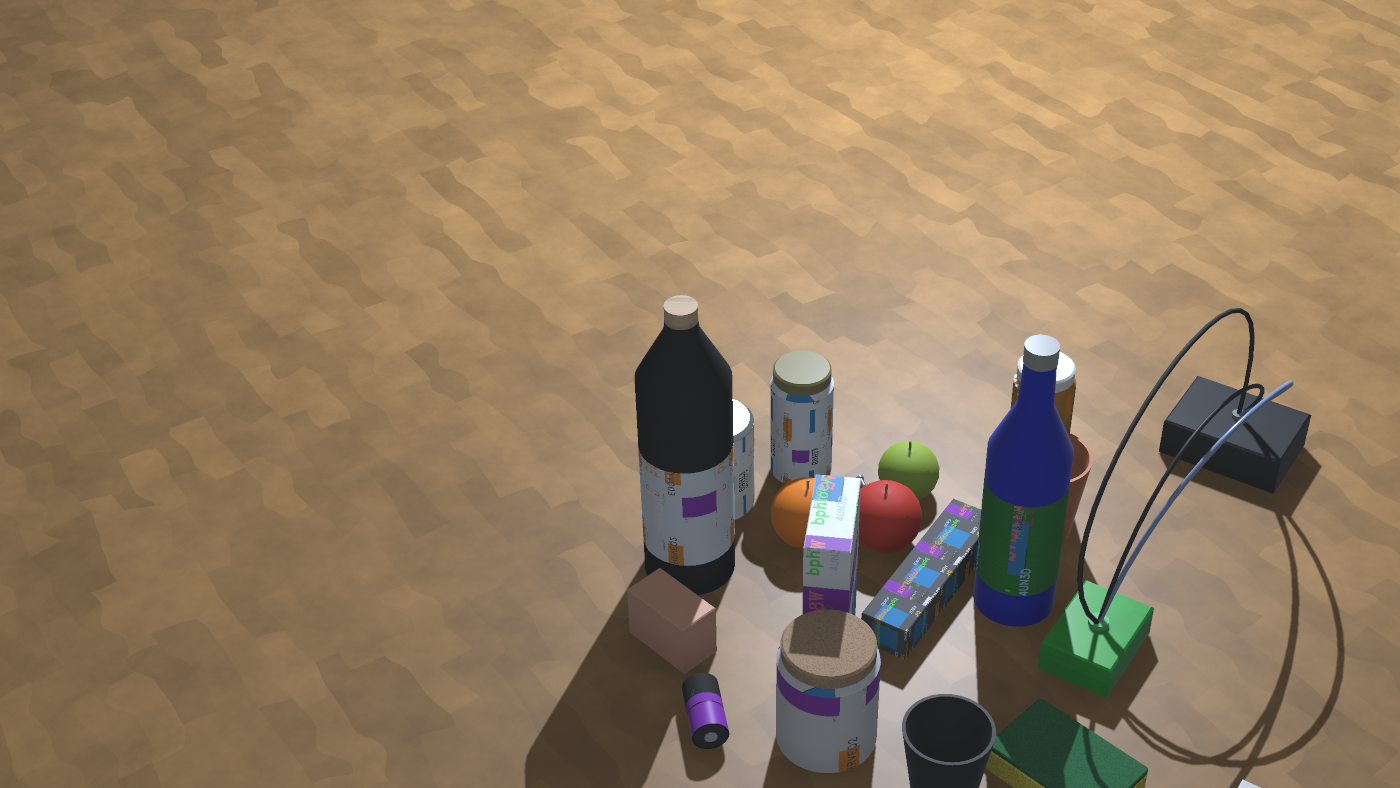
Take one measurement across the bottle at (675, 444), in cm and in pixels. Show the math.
Physical span ≈ 8.5 cm
Edges: (638, 447), (732, 442)
Span in pixels = √((732 - 638)² + (447 - 442)²) = 94 px
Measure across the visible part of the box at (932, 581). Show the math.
Physical span ≈ 5.6 cm
Edges: (904, 560), (952, 596)
Span in pixels = √((952 - 904)² + (596 - 560)²) = 60 px
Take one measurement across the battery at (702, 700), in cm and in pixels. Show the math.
Physical span ≈ 6.8 cm
Edges: (697, 673), (713, 747)
Span in pixels = √((713 - 697)² + (747 - 673)²) = 76 px
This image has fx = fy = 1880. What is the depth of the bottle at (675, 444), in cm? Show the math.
Distance from the camera = focal length · physical span / span in pixels = 1880 · 8.5 / 94 = 170.0 cm
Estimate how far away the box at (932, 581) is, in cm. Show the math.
Distance from the camera = focal length · physical span / span in pixels = 1880 · 5.6 / 60 = 175.5 cm
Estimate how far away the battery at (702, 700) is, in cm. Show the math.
Distance from the camera = focal length · physical span / span in pixels = 1880 · 6.8 / 76 = 168.2 cm
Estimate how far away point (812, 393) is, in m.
1.84
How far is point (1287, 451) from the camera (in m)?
1.88
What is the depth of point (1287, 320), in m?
2.12
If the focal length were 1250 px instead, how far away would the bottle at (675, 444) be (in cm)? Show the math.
Distance from the camera = focal length · physical span / span in pixels = 1250 · 8.5 / 94 = 113.0 cm
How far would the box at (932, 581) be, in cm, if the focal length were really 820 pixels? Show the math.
Distance from the camera = focal length · physical span / span in pixels = 820 · 5.6 / 60 = 76.5 cm
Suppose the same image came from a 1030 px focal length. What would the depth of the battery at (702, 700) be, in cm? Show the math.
Distance from the camera = focal length · physical span / span in pixels = 1030 · 6.8 / 76 = 92.2 cm
